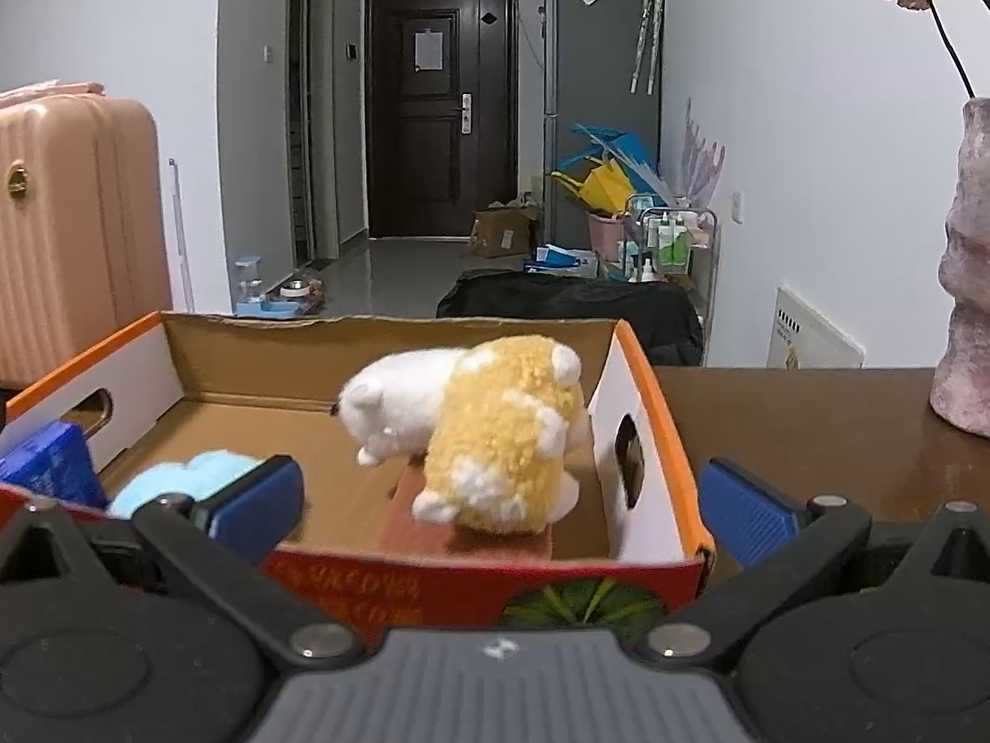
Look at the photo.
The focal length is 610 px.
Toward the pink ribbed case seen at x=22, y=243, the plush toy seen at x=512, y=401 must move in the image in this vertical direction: up.
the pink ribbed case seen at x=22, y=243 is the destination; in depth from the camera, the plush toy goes farther
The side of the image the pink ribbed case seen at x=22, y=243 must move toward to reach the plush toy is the right.
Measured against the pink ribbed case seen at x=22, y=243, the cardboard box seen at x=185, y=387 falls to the right in the image.
